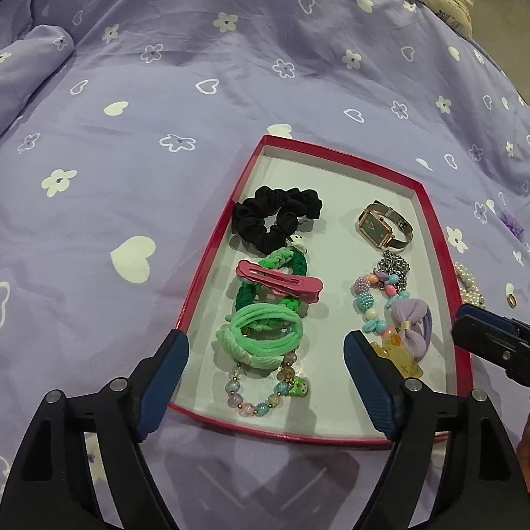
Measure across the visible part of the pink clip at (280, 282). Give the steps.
True span ≈ 5.7 cm
Edges: (235, 271), (320, 293)
Span in pixels = √((320 − 235)² + (293 − 271)²) = 88 px
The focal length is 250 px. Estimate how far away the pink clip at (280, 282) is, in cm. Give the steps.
Distance = focal length × true span / span in pixels = 250 × 5.7 / 88 = 16.2 cm
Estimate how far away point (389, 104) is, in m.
0.38
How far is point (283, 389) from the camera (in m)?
0.14
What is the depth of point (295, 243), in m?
0.19
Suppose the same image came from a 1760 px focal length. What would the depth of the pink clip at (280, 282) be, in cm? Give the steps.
Distance = focal length × true span / span in pixels = 1760 × 5.7 / 88 = 114.0 cm
